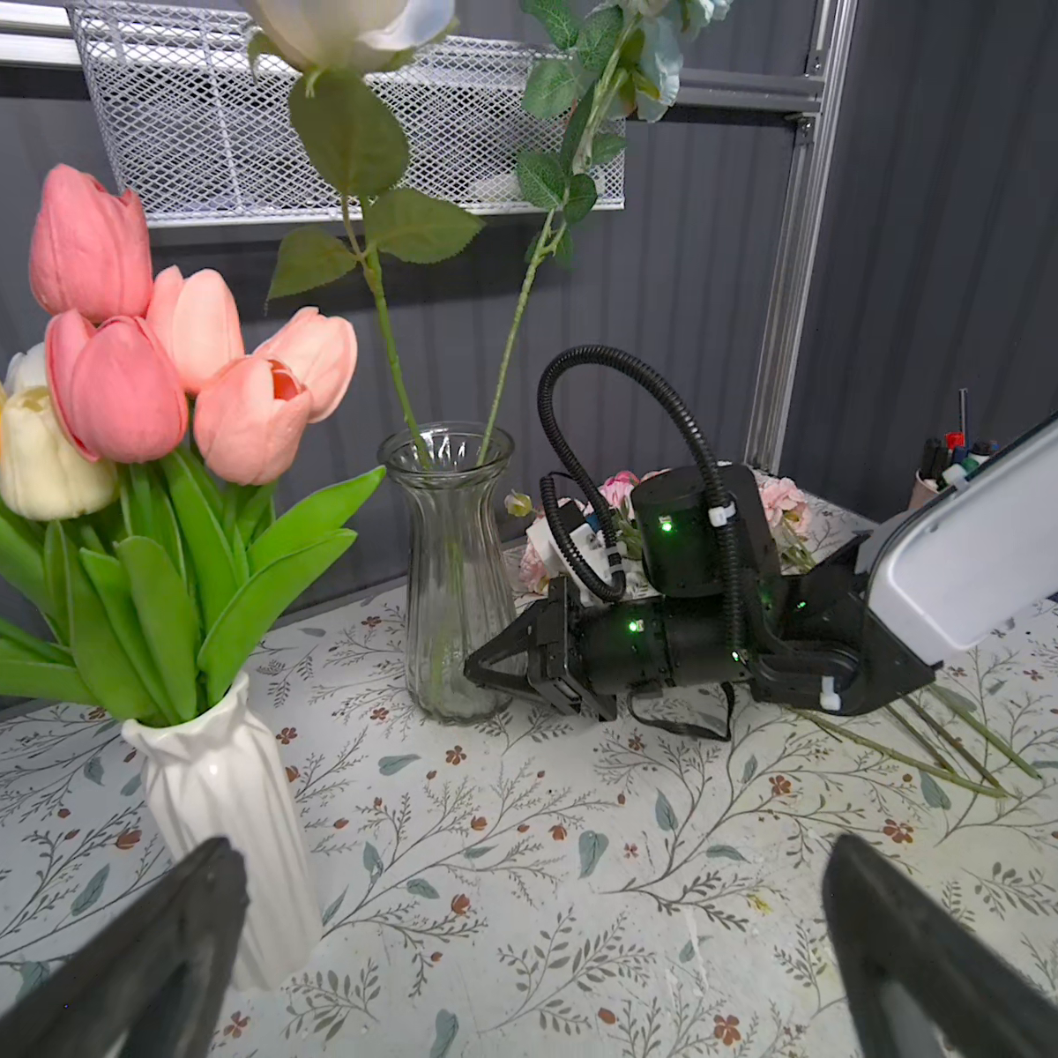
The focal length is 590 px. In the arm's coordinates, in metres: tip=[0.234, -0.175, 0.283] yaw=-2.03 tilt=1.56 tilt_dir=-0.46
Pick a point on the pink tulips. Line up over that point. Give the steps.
Pink tulips: at (112, 385)
Where the gripper would land: below the picture
Error right in the picture ≈ -0.123 m
Error up in the picture ≈ 0.116 m
Picture right, in the arm's axes = (cos(yaw), sin(yaw)) = (cos(-2.03), sin(-2.03)) = (-0.443, -0.896)
Picture up, in the arm's axes = (-sin(yaw), cos(yaw)) = (0.896, -0.443)
Move = error right × picture right + error up × picture up = -0.123 × (-0.443, -0.896) + 0.116 × (0.896, -0.443) = (0.158, 0.059) m
Goal = tip + move = (0.234, -0.175) + (0.158, 0.059) = (0.392, -0.116) m
Distance to move = √(0.158² + 0.059²) = 0.169 m
Lined up before moving (within 0.02 m)? 0.169 ≥ 0.02, so no
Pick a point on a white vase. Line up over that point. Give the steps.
White vase: at (221, 808)
Where the gripper would land: below the picture
Error right in the picture ≈ -0.144 m
Error up in the picture ≈ 0.122 m
Picture right, in the arm's axes = (cos(yaw), sin(yaw)) = (cos(-2.03), sin(-2.03)) = (-0.443, -0.896)
Picture up, in the arm's axes = (-sin(yaw), cos(yaw)) = (0.896, -0.443)
Move = error right × picture right + error up × picture up = -0.144 × (-0.443, -0.896) + 0.122 × (0.896, -0.443) = (0.173, 0.075) m
Goal = tip + move = (0.234, -0.175) + (0.173, 0.075) = (0.407, -0.100) m
Distance to move = √(0.173² + 0.075²) = 0.189 m
Lined up before moving (within 0.02 m)? 0.189 ≥ 0.02, so no
